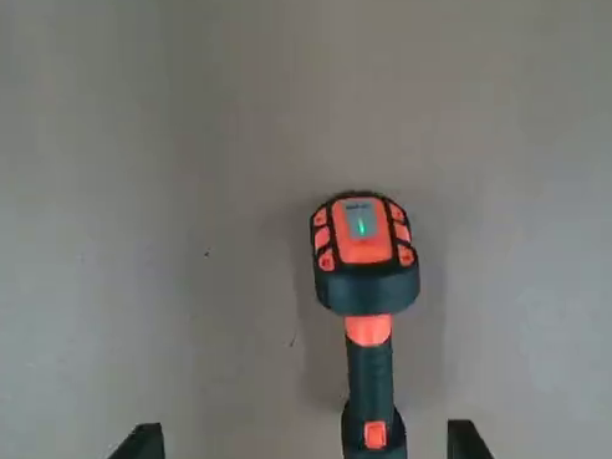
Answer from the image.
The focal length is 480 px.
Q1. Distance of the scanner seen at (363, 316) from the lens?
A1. 30.6 centimetres

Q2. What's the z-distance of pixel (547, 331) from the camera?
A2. 37.7 centimetres

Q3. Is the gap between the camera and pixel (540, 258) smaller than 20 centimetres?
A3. no

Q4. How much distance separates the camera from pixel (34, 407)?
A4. 40.6 centimetres

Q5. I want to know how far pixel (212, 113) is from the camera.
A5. 36.1 centimetres

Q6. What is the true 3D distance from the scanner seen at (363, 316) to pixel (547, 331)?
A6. 17.7 centimetres

